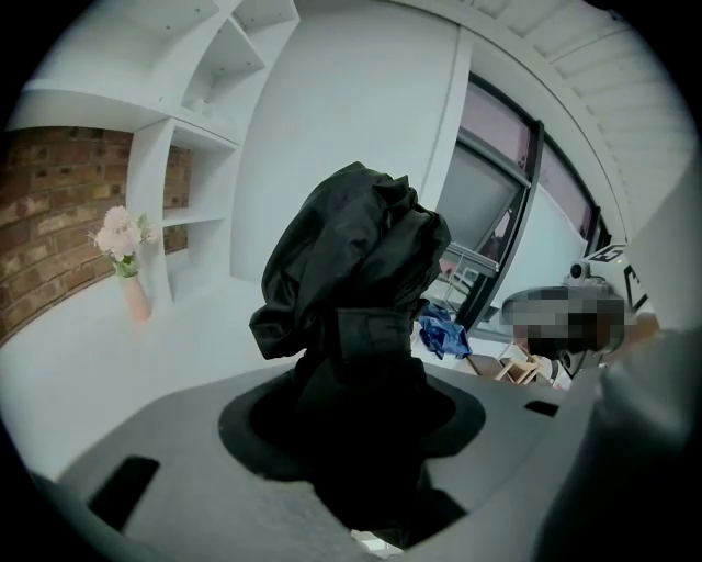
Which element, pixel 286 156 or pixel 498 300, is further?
pixel 498 300

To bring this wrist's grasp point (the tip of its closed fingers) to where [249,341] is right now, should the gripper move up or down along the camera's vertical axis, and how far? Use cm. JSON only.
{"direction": "down", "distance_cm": 10.9}

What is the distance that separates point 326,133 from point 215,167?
0.530 meters

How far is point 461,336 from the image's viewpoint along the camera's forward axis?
1.247m

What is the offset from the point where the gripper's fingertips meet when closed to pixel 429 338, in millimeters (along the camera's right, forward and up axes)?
(597, 1060, -399)

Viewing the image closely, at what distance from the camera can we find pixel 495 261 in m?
1.148

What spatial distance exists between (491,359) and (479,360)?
0.649ft

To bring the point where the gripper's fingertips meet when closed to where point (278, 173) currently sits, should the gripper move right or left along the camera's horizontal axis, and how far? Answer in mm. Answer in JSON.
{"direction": "left", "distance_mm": 382}

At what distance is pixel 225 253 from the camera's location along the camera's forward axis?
22.03 inches

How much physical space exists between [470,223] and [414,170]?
31.12 inches

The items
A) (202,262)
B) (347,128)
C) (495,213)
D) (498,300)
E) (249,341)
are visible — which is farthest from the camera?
(498,300)

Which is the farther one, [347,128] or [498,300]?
[498,300]

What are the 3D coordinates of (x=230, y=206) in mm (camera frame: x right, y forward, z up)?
(-440, 502, 268)

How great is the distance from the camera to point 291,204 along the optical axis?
2.590 feet

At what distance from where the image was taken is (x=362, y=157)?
0.695 metres

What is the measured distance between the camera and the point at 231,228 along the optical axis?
0.842 metres

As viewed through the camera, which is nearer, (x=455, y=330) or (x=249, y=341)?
(x=249, y=341)

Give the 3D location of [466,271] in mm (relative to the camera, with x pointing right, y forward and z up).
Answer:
(1137, 1437, 82)

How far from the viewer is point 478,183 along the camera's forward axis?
992mm

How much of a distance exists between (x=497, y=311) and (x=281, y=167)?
7.681 ft

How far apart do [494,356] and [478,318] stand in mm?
412

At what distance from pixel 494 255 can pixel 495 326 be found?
3.249 feet

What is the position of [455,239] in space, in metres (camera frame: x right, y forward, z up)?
(0.862, 1.214, 0.331)

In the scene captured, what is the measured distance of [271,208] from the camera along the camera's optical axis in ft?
2.614

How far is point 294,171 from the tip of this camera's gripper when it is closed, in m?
0.907

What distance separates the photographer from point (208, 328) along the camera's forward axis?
0.358 m

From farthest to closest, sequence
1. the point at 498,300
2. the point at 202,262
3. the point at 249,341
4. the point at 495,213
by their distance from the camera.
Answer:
the point at 498,300 → the point at 495,213 → the point at 202,262 → the point at 249,341
